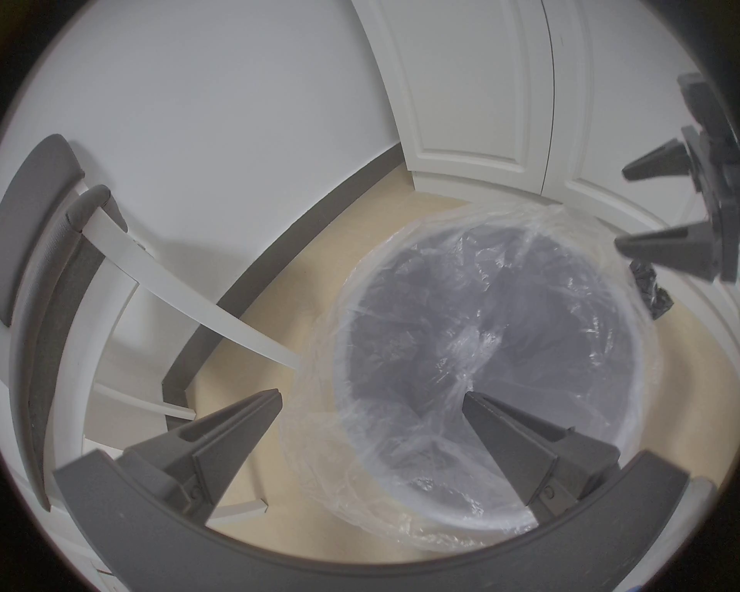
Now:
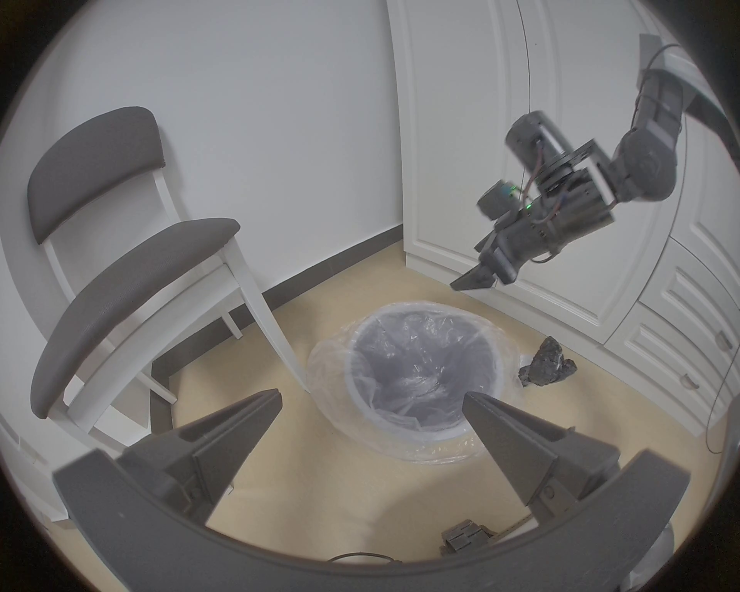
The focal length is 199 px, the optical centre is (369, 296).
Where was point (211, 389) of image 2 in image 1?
[223, 394]
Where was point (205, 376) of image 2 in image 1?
[215, 381]
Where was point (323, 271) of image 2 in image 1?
[315, 221]
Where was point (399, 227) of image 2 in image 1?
[397, 145]
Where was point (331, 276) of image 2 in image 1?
[326, 225]
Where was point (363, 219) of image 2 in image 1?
[347, 145]
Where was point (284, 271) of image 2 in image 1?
[265, 236]
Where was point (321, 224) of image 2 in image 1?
[293, 164]
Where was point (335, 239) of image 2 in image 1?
[318, 179]
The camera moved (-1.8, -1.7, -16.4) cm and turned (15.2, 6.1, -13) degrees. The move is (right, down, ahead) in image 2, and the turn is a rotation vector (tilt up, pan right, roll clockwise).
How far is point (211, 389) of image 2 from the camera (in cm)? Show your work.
Same point in image 1: (223, 394)
Lens distortion: too large to triangulate
Depth by eye ≈ 48.3 cm
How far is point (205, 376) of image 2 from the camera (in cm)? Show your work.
Same point in image 1: (215, 381)
Lens distortion: too large to triangulate
Depth by eye ≈ 52.0 cm
